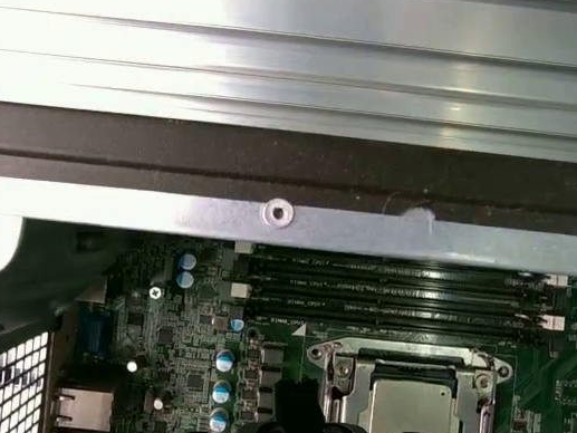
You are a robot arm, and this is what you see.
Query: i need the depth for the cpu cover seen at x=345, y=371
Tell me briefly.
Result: 21.5 cm or so.
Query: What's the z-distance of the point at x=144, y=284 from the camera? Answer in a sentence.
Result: It's 21.5 cm away.
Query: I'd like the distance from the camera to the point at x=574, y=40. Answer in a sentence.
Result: It's roughly 25.6 cm from the lens.
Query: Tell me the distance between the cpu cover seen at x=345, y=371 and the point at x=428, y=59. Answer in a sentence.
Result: They're about 17.5 cm apart.
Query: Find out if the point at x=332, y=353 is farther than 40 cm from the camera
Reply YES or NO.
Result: NO.
